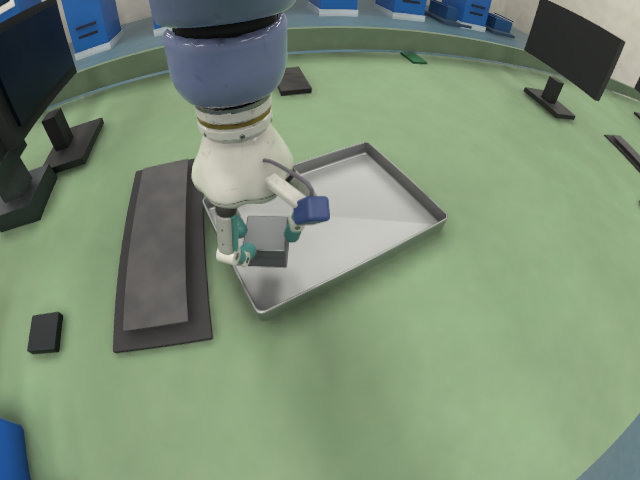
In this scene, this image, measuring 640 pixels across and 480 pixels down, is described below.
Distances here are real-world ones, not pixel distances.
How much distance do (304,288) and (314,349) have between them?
83 millimetres

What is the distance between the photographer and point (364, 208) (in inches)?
19.86

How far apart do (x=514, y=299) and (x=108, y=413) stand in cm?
57.5

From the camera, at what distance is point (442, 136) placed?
0.663 metres

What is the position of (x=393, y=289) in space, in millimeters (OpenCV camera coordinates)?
(99, 67, 419)

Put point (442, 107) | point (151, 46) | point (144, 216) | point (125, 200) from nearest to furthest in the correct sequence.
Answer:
point (144, 216)
point (125, 200)
point (442, 107)
point (151, 46)

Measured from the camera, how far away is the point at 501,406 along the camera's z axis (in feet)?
1.037

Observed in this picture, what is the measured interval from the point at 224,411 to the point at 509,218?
55.0 centimetres

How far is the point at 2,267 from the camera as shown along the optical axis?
0.392m

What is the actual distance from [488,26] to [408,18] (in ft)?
7.300

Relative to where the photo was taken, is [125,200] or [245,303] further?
[125,200]

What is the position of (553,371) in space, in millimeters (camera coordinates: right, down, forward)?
(329, 185, 339)

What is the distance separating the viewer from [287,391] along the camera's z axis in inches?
13.02

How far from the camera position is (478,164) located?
1.996 ft

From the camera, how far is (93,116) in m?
0.705

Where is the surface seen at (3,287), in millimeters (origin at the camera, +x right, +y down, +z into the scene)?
(-569, 85, 368)

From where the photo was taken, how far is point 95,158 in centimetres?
58.1

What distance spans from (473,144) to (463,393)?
0.551 meters

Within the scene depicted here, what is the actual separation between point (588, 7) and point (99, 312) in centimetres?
908.4

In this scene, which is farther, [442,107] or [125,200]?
[442,107]

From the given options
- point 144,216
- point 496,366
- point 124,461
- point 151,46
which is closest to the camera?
point 124,461

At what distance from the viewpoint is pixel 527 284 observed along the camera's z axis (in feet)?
1.406

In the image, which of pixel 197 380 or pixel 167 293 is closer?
pixel 197 380
